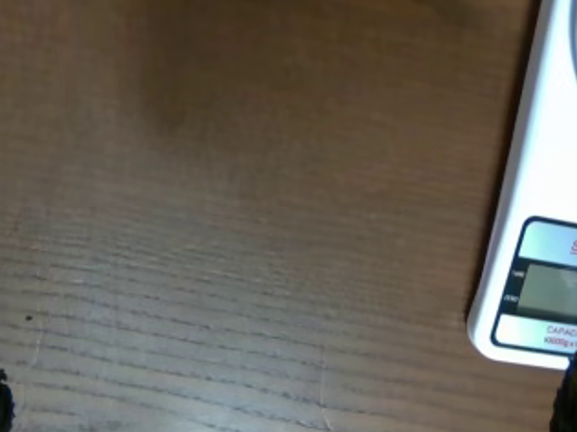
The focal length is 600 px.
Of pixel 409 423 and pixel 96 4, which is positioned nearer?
pixel 96 4

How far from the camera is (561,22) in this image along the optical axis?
0.219m

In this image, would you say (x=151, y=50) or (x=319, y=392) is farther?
(x=319, y=392)

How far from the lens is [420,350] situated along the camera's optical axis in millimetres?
255

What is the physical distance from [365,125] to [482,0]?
0.070 m

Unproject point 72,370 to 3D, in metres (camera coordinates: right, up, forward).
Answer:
(-0.085, -0.061, 0.238)

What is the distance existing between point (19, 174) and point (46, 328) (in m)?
0.061

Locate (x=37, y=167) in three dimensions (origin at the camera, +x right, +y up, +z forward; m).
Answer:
(-0.096, 0.019, 0.226)

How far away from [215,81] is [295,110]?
33mm

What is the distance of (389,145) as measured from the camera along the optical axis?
0.790 ft

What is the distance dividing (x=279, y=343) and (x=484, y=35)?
0.151 metres

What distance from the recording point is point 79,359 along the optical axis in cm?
23.7

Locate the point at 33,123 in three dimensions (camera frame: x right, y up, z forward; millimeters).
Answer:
(-96, 35, 223)

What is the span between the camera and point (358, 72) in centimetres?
23.5

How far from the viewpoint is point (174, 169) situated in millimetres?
232

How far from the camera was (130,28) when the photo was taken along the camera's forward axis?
0.223 m

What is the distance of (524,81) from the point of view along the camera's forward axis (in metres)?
0.234

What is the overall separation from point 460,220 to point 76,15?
0.567ft

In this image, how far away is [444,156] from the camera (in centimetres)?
24.4

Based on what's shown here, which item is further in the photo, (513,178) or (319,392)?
(319,392)

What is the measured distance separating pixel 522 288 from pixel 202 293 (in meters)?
0.127
